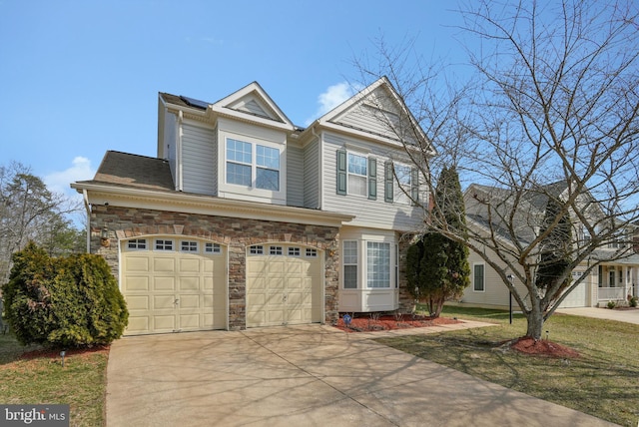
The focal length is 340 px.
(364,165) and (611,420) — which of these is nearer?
(611,420)

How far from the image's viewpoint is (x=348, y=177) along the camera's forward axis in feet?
39.2

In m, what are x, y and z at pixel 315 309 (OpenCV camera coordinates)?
(-0.14, 2.98, 10.48)

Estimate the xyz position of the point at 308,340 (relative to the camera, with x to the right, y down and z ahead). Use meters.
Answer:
(-0.28, 3.10, 8.26)

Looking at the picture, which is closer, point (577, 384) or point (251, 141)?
point (577, 384)

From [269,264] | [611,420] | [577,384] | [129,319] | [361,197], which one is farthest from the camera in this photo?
[361,197]

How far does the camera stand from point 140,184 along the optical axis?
975 cm

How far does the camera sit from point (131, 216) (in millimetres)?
7941

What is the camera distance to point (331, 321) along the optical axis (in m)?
10.5

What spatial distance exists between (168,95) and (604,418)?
13.4m

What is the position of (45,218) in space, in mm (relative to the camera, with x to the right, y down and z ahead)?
(-18684, 374, 23109)

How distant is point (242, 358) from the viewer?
21.5 feet

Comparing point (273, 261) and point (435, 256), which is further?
point (435, 256)

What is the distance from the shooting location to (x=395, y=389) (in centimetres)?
520

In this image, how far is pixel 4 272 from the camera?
19219mm

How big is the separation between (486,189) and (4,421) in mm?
11777

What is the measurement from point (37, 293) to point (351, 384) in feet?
19.3

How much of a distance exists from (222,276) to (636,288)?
28.6 m

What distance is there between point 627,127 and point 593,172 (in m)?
1.00

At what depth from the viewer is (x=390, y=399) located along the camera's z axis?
4.80m

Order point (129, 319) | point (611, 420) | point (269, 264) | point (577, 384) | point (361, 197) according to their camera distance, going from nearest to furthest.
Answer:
1. point (611, 420)
2. point (577, 384)
3. point (129, 319)
4. point (269, 264)
5. point (361, 197)

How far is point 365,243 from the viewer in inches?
469

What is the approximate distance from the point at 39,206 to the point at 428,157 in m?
25.0
